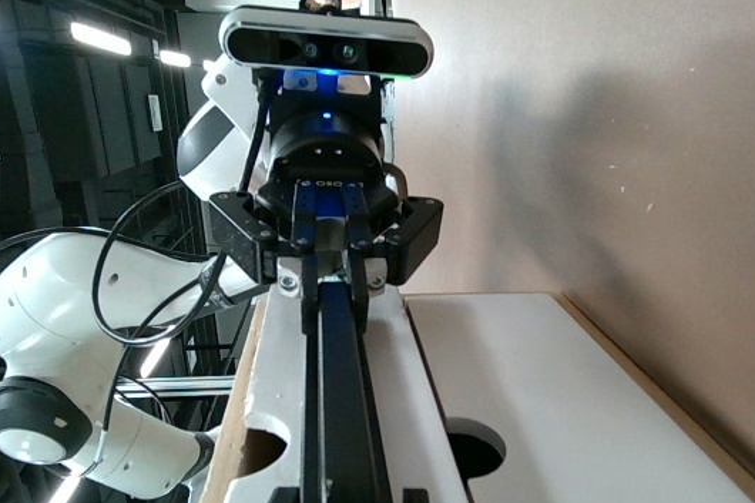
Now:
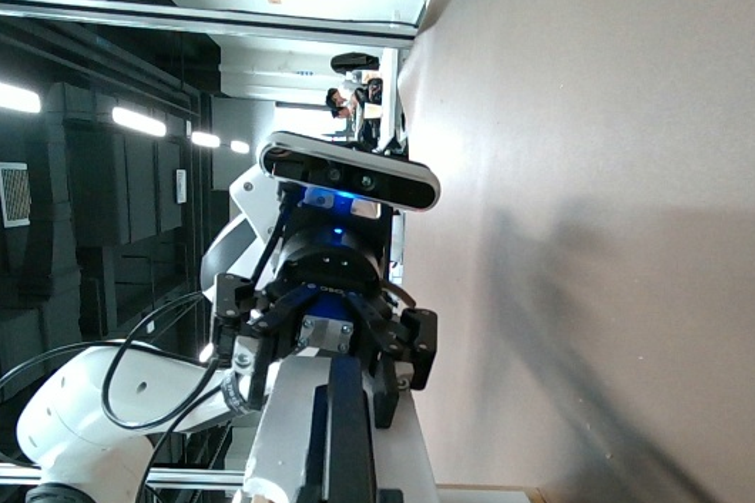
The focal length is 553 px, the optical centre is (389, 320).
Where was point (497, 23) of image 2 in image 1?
out of view
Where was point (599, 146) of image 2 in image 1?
out of view
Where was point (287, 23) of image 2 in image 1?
out of view
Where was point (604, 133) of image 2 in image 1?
out of view
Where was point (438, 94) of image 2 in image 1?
out of view
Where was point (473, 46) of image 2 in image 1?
out of view
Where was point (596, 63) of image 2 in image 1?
out of view
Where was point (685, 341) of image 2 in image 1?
out of view
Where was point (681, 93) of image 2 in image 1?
out of view
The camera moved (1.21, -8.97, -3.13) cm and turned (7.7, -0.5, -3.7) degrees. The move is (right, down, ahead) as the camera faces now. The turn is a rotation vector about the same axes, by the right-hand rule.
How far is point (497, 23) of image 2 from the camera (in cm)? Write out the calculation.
Same point in image 1: out of view, so can't triangulate
Depth by eye ≈ 60.4 cm
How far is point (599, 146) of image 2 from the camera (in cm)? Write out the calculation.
Same point in image 1: out of view, so can't triangulate
Depth by eye ≈ 34.7 cm
